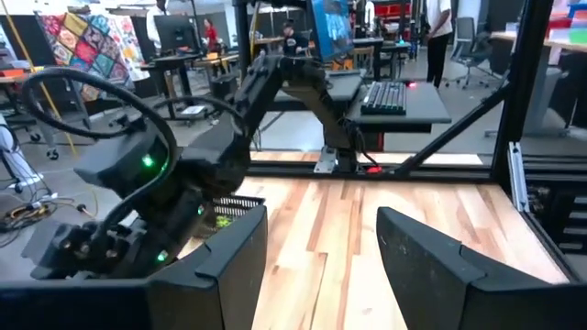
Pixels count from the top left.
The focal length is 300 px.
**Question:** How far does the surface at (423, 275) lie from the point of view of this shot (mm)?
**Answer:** 74

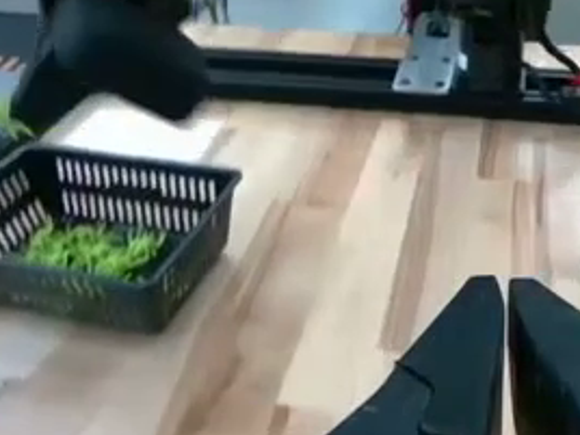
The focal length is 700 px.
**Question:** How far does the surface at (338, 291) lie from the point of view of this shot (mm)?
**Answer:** 434

